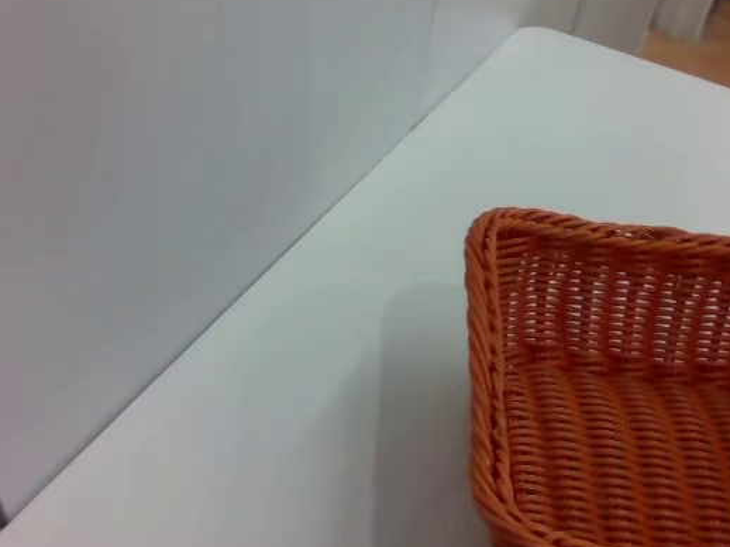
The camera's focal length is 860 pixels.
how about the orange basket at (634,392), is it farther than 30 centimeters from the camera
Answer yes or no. Yes
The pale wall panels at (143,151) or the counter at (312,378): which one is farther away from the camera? counter
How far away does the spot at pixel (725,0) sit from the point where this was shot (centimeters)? 281.6
